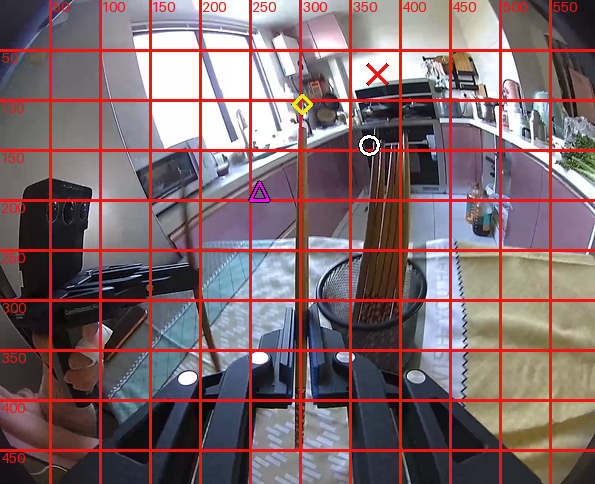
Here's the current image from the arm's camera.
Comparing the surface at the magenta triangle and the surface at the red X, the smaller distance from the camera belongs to the surface at the magenta triangle.
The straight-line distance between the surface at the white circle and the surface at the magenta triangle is 1653 millimetres.
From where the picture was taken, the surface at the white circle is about 2089 millimetres away.
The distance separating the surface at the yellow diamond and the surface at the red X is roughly 1015 millimetres.
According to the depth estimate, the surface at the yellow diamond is 2103 millimetres from the camera.
